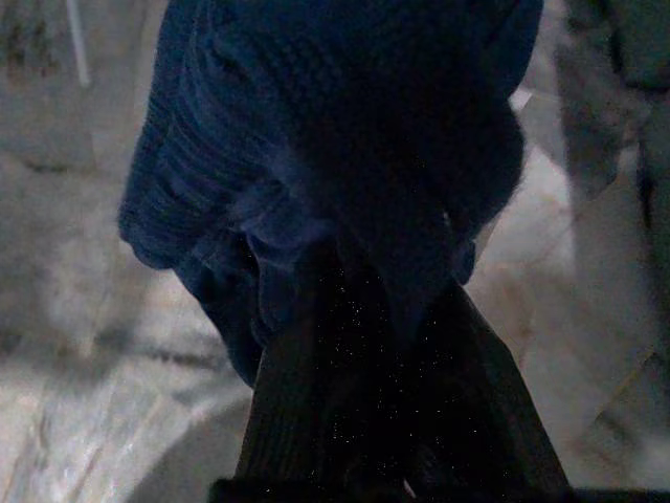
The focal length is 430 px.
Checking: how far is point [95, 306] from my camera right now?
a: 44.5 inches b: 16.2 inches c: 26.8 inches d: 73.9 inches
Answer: c: 26.8 inches
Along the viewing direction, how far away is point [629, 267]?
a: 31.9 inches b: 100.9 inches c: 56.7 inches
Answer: a: 31.9 inches
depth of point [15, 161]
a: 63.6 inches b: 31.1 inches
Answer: b: 31.1 inches
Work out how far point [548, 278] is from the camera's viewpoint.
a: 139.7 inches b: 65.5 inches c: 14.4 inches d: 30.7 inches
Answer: d: 30.7 inches
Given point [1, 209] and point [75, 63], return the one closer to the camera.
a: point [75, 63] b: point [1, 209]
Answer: b: point [1, 209]
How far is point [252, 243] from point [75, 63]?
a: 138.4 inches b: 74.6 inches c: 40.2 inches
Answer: c: 40.2 inches
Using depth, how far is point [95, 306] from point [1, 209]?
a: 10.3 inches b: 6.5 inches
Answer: a: 10.3 inches
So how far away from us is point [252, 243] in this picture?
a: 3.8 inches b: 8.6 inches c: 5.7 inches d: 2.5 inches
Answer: a: 3.8 inches
